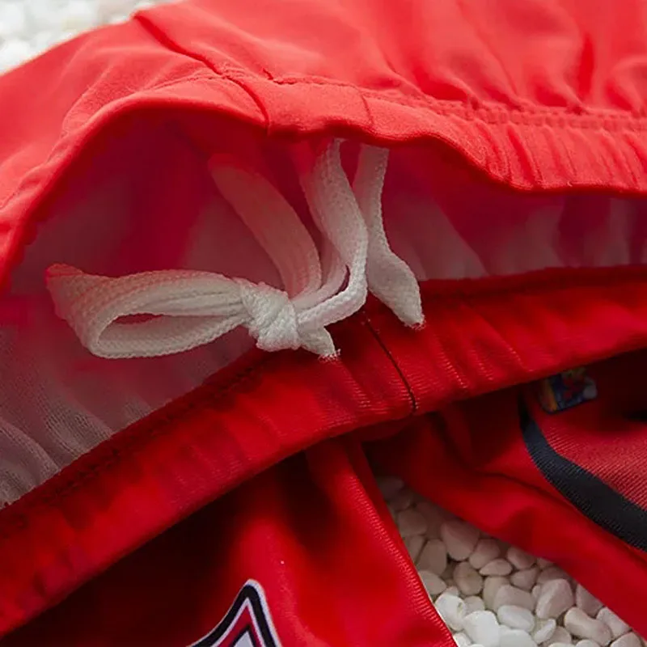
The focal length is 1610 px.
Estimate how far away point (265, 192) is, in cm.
46.0
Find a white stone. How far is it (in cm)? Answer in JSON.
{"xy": [513, 598], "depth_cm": 48.5}
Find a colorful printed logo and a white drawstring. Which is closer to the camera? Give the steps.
Colorful printed logo: at (566, 391), depth: about 50.4 cm
White drawstring: at (244, 300), depth: about 44.3 cm
Depths: 44.3 < 50.4
Closer to the camera: white drawstring
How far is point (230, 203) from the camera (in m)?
0.468
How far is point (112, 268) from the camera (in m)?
0.464
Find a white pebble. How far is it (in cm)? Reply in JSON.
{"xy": [516, 617], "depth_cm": 47.9}
